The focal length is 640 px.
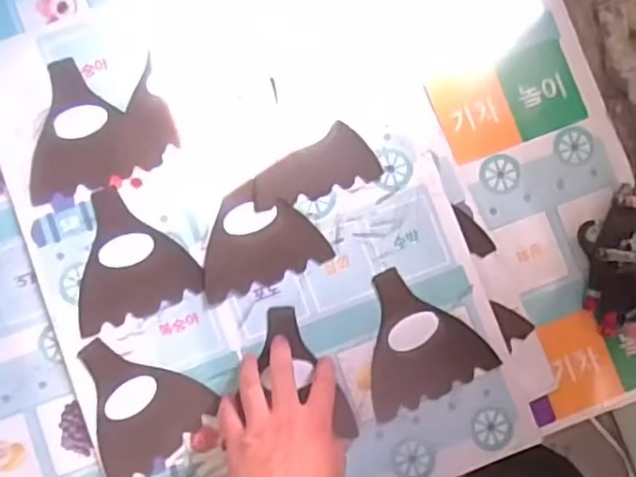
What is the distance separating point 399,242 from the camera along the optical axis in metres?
0.607

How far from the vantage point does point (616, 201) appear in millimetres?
598

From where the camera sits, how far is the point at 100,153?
24.12 inches

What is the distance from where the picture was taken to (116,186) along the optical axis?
2.002 feet

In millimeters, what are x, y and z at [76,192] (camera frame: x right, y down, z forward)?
(-227, -44, 612)

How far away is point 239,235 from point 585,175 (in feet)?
1.107

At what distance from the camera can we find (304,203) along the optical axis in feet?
1.993

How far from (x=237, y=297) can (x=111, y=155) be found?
180 mm

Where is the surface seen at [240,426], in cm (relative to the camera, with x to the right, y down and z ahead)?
(-6.3, 15.3, 52.8)

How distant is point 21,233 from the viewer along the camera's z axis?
2.013ft

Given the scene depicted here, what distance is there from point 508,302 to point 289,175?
0.783 ft

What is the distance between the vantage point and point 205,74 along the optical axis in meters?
0.613

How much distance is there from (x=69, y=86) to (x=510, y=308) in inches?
18.25

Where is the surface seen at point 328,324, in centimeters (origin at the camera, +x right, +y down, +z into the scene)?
(1.0, 8.0, 60.5)

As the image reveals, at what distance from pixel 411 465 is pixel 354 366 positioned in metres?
0.103

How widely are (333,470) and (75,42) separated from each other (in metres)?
0.452

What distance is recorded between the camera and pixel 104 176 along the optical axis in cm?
61.2

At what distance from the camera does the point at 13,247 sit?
612 millimetres
